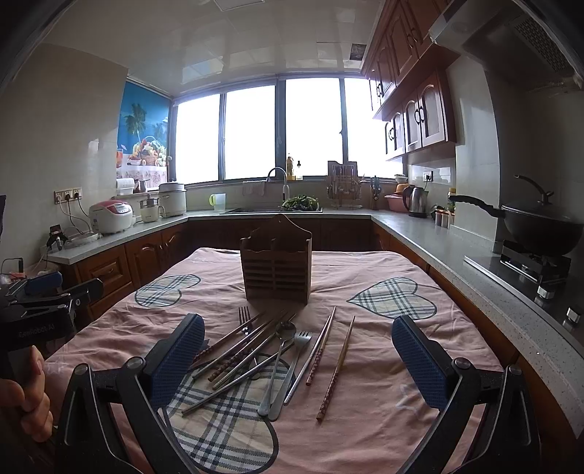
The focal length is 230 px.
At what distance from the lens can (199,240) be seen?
172.5cm

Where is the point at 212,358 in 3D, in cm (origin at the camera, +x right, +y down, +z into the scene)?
(-13.0, 16.8, 30.1)

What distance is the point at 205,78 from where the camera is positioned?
1772 mm

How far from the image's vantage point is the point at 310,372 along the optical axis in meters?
0.277

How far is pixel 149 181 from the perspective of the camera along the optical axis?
6.376 ft

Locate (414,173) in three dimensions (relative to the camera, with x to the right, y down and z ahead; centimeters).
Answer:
(114.3, -74.5, 188.0)

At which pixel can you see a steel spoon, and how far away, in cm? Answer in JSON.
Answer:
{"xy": [286, 330], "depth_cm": 35.4}

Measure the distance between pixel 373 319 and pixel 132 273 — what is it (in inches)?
51.98

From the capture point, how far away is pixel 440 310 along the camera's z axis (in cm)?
39.5

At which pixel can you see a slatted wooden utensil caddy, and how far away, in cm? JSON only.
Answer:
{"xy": [276, 268], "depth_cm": 46.9}

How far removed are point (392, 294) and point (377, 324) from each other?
133 millimetres

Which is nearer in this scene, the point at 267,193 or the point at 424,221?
the point at 424,221

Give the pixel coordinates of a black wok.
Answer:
(540, 228)

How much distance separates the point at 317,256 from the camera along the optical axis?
0.778m

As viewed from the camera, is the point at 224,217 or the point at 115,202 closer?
the point at 115,202

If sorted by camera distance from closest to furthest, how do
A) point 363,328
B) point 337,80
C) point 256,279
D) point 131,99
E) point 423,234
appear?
1. point 363,328
2. point 256,279
3. point 423,234
4. point 131,99
5. point 337,80

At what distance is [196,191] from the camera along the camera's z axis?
7.230ft

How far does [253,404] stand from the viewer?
0.226 m

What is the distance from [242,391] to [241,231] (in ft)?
4.907

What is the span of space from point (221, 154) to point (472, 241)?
240.3 cm
